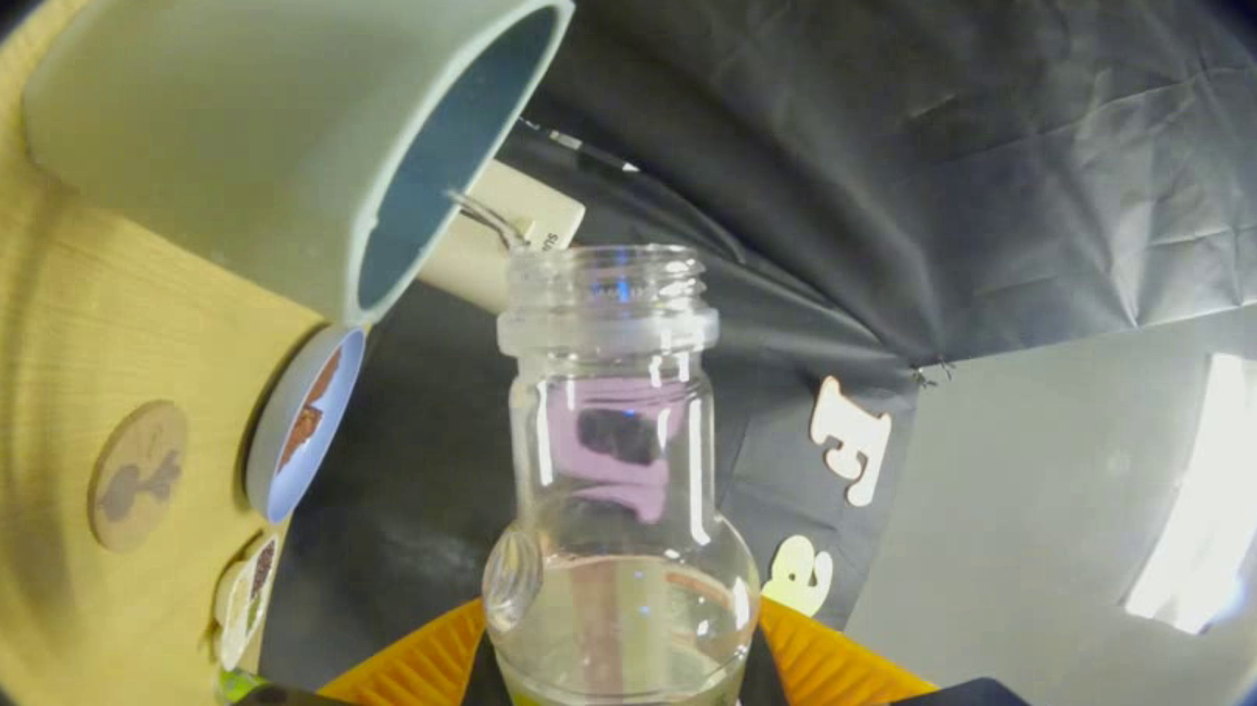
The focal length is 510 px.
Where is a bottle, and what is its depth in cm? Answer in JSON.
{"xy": [618, 574], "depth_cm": 9.2}
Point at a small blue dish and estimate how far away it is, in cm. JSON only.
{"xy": [273, 465], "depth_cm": 26.6}
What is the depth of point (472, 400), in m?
0.81
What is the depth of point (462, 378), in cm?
81.4
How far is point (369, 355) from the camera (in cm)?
74.6
